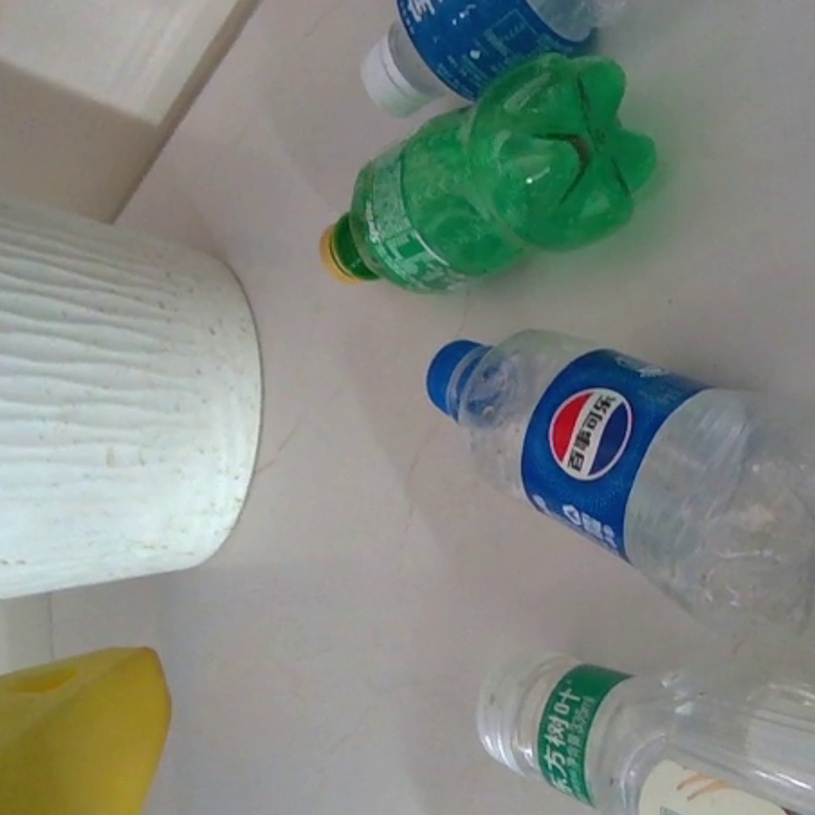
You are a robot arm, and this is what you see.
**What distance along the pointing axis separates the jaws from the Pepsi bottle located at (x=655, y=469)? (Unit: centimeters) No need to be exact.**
9 cm.

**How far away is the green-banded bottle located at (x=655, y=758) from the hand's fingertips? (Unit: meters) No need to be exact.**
0.10 m.

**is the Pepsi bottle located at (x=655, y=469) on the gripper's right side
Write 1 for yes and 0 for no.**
1

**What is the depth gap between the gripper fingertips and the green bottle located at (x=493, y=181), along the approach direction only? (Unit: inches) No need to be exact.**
6 in.

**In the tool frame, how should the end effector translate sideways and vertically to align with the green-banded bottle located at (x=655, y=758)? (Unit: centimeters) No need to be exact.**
4 cm right; 8 cm down.

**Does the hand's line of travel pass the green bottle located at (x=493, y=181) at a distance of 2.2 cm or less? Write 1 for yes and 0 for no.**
0

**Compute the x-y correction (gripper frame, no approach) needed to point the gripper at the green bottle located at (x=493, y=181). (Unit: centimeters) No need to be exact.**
1 cm left; 4 cm up.

